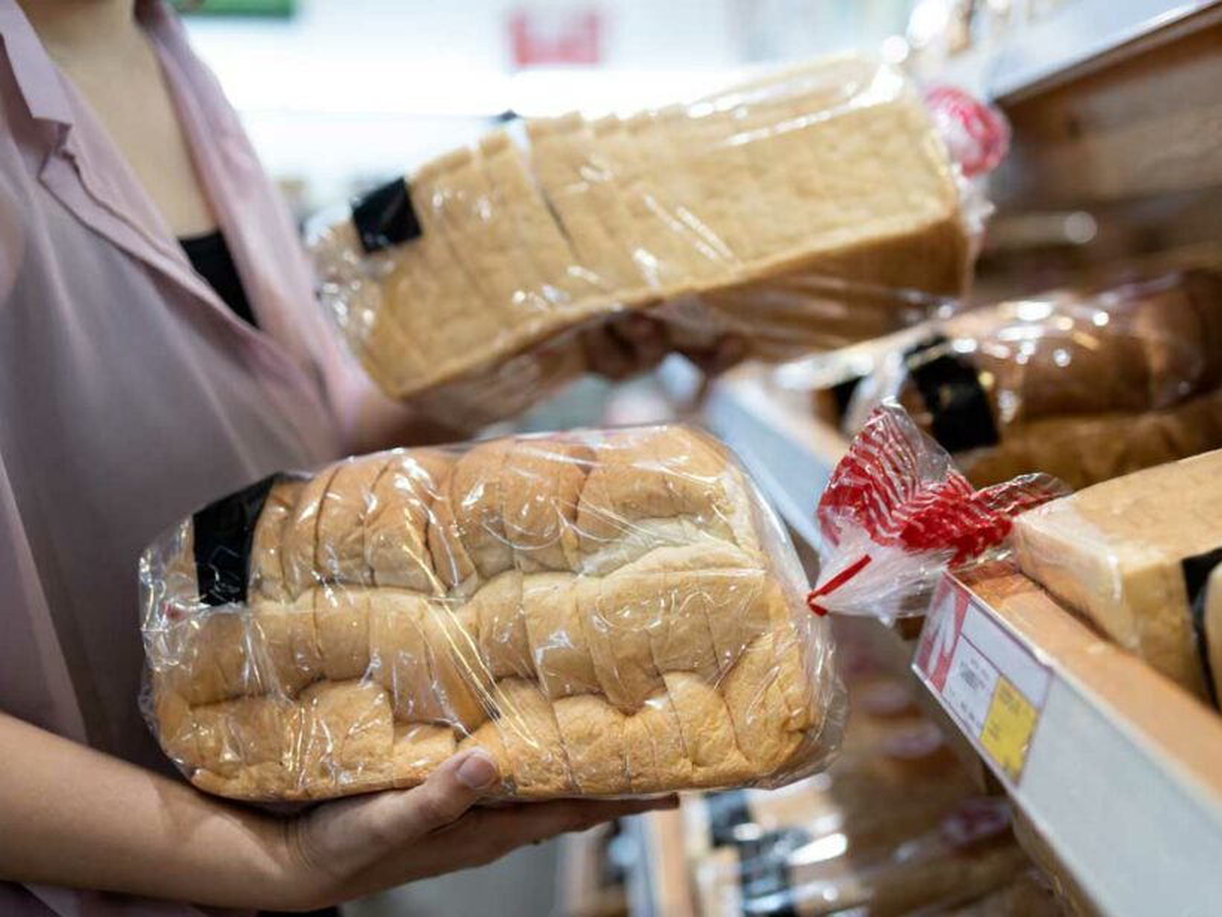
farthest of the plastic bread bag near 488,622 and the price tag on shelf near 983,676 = the plastic bread bag
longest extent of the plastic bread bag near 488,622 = 11.6 inches
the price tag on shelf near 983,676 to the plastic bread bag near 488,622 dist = 8.5 inches
